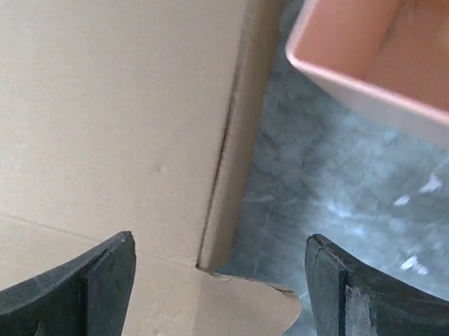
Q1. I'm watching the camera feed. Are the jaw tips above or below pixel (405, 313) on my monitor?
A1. Above

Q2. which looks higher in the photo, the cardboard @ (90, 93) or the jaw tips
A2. The cardboard @ (90, 93)

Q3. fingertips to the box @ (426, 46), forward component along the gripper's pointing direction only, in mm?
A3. 95 millimetres

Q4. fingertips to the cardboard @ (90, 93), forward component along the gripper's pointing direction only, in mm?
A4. 100 millimetres

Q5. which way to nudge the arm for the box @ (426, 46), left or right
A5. Right

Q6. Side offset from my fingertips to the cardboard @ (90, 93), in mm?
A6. Left 80 millimetres

